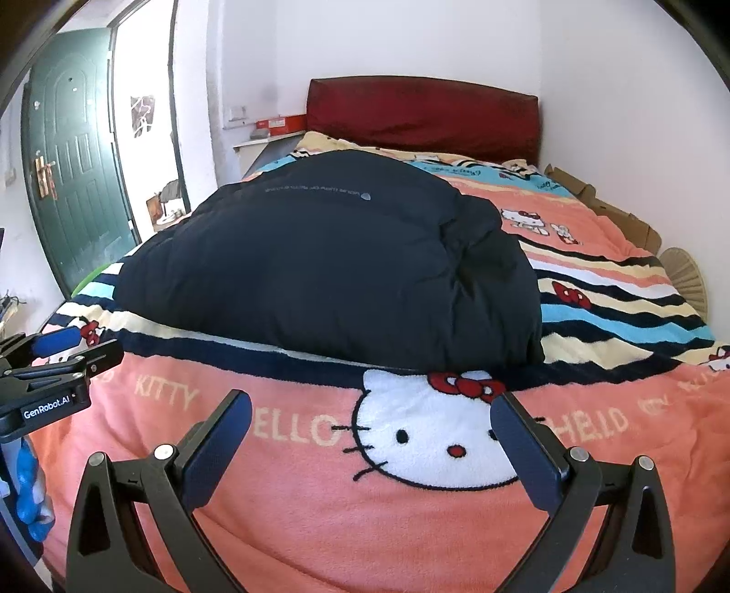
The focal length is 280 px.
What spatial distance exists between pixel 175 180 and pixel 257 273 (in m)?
2.65

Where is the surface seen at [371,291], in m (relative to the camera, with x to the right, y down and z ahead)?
(0.000, -0.017, 0.234)

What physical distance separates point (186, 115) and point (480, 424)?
1.72 m

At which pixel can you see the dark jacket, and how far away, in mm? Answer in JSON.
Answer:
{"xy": [329, 255], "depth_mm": 237}

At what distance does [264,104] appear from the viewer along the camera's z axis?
135.6 cm

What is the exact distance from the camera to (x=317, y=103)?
1379 mm

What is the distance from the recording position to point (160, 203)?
2.12 metres

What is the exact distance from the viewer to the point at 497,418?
3.93 inches

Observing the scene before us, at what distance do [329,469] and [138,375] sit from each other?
24.5 centimetres

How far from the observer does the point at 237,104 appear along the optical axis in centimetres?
112.2

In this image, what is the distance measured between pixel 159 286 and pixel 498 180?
1249 millimetres

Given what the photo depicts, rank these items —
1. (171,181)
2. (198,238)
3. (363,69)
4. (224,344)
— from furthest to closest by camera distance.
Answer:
1. (171,181)
2. (363,69)
3. (224,344)
4. (198,238)

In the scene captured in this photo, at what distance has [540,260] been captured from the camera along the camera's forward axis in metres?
0.49

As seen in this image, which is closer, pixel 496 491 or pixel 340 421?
pixel 496 491

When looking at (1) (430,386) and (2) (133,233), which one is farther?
(2) (133,233)

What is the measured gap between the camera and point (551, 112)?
3.572ft

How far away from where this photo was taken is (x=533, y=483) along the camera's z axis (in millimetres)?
66

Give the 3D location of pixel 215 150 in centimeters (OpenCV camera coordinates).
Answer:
(-81.5, -84.3, 113.7)
